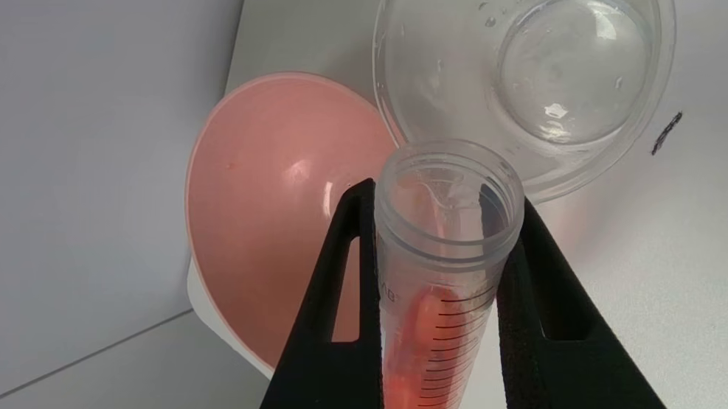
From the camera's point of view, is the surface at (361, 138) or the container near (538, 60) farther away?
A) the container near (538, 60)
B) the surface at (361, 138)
B)
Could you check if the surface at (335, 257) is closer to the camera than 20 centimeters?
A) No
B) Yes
B)
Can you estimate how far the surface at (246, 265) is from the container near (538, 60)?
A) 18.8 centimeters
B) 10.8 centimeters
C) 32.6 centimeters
A)
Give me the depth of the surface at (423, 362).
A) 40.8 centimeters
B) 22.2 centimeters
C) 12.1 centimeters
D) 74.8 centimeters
C)
